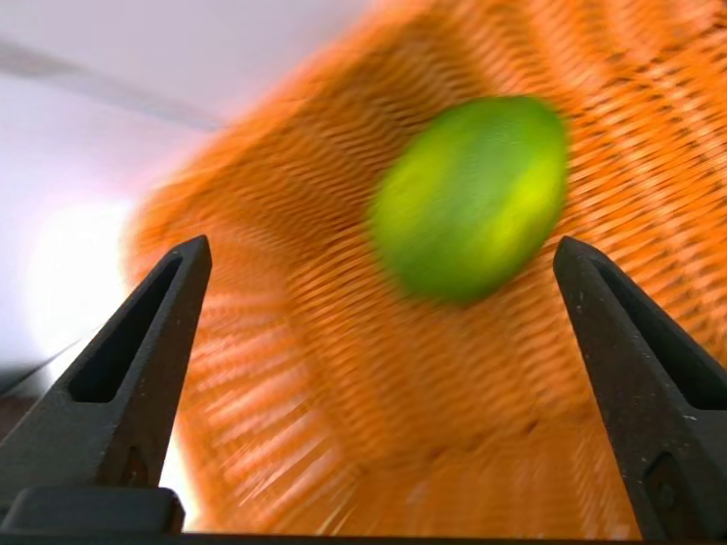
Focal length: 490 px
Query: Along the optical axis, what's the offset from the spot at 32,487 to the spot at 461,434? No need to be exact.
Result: About 170 mm.
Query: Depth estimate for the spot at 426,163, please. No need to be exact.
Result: About 179 mm.
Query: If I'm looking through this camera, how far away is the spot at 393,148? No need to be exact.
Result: About 215 mm.
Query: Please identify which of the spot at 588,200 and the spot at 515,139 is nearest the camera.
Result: The spot at 515,139.
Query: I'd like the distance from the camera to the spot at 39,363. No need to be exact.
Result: About 395 mm.
